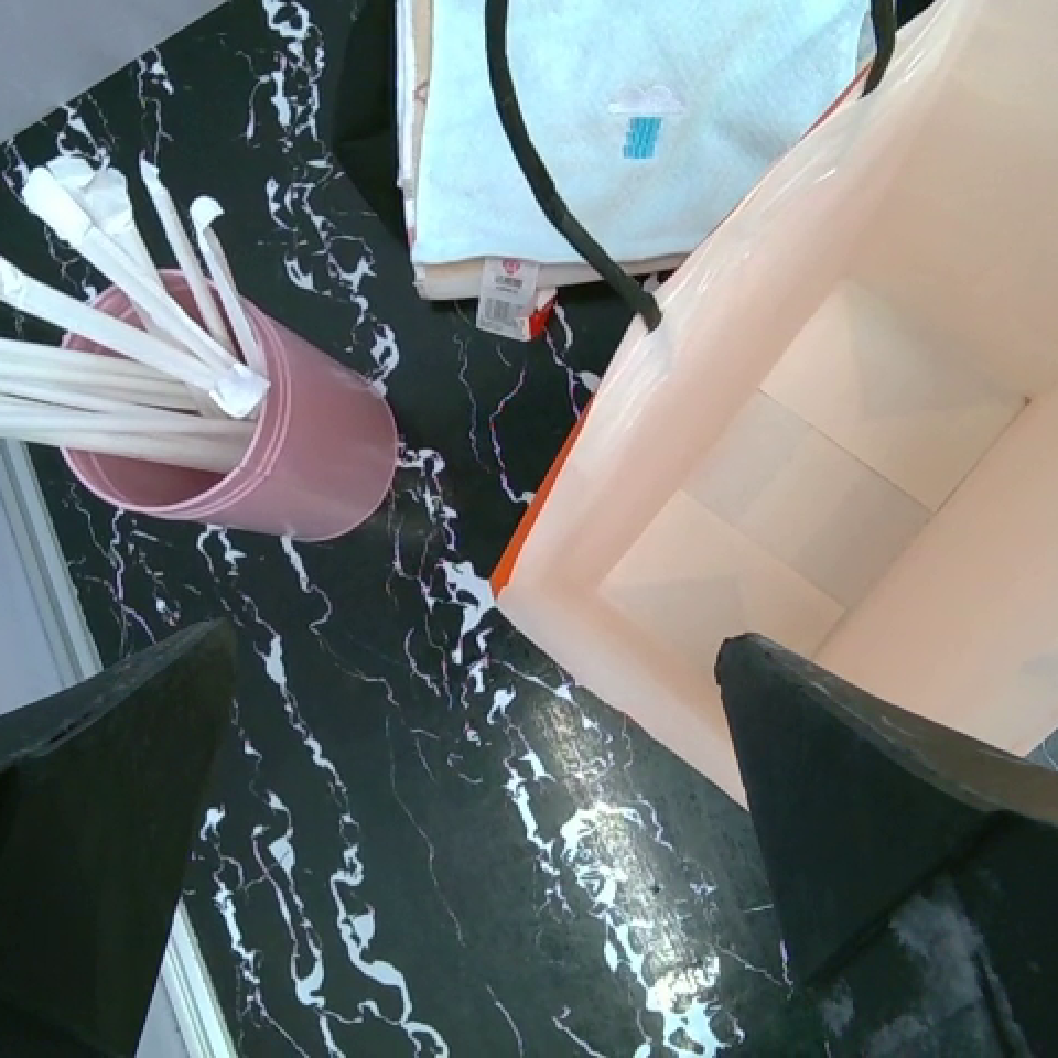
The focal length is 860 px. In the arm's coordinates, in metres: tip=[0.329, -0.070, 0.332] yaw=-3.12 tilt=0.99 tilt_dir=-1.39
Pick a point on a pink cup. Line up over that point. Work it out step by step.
Pink cup: at (314, 474)
Going straight down, the gripper lands at: (537, 642)
Error right in the picture ≈ -0.134 m
Error up in the picture ≈ 0.074 m
Picture right, in the arm's axes = (cos(yaw), sin(yaw)) = (cos(-3.12), sin(-3.12)) = (-1.000, -0.022)
Picture up, in the arm's axes = (-sin(yaw), cos(yaw)) = (0.022, -1.000)
Move = error right * picture right + error up * picture up = -0.134 * (-1.000, -0.022) + 0.074 * (0.022, -1.000) = (0.136, -0.071) m
Target = tip + move = (0.329, -0.070) + (0.136, -0.071) = (0.465, -0.141) m
Distance to move = sqrt(0.136^2 + (-0.071)^2) = 0.153 m
Already lined up (within 0.02 m)? 0.153 >= 0.02, so no
